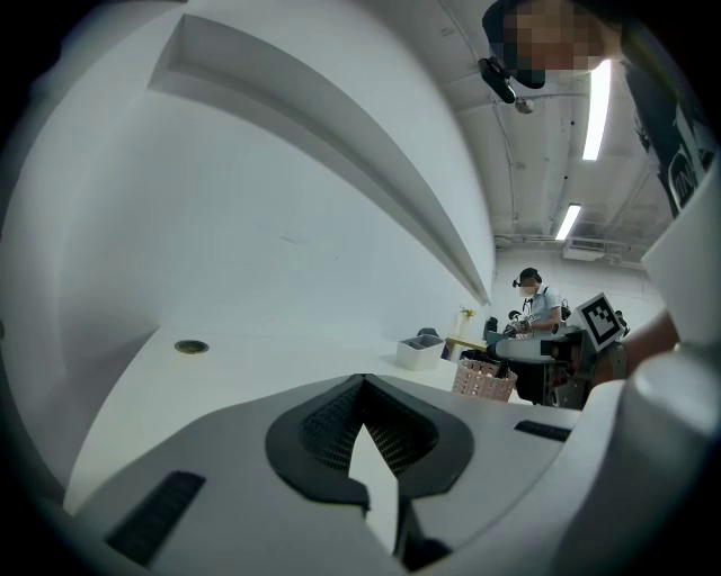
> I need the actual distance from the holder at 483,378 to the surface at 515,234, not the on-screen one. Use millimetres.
4922 mm
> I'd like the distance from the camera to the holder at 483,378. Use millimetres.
174 mm
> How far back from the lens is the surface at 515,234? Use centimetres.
320.5 cm
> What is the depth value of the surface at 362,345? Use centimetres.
61.5 cm
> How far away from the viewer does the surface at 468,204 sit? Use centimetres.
129.8 cm
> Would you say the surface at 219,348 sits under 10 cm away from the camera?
no
